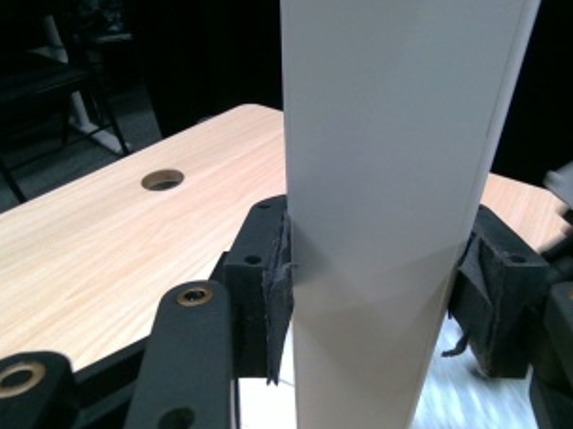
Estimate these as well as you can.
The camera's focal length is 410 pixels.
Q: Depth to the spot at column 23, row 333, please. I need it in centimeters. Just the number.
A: 33.6
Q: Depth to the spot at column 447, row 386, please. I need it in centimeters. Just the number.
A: 27.5
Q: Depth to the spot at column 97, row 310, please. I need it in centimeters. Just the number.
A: 35.0
